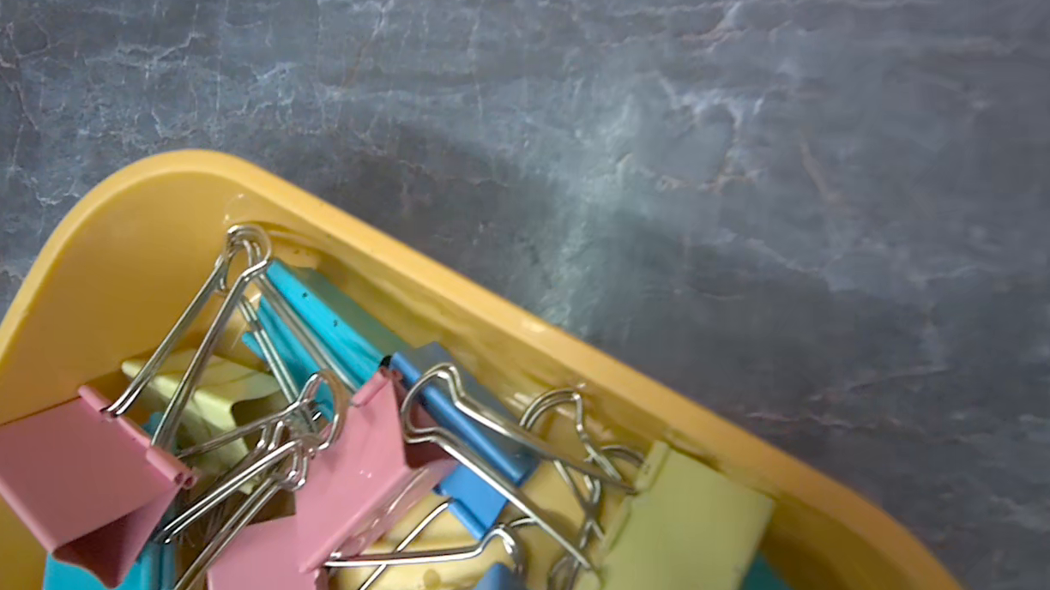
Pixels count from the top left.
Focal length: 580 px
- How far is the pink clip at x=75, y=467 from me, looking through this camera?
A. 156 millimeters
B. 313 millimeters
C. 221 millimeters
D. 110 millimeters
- A. 156 millimeters
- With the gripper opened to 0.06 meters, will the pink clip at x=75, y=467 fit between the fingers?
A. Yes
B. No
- A. Yes
